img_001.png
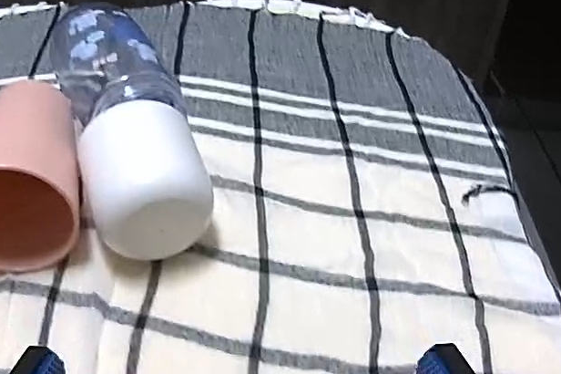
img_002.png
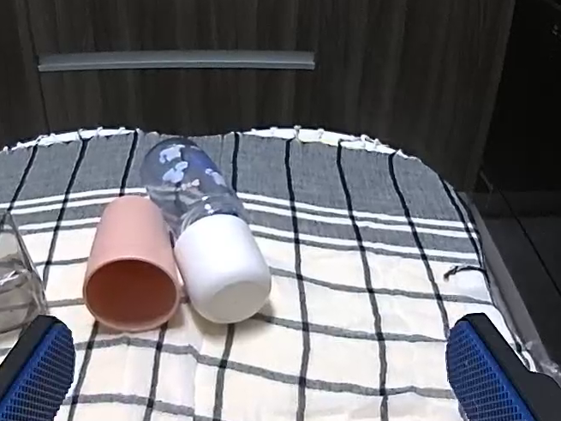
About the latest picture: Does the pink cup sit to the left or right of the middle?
left
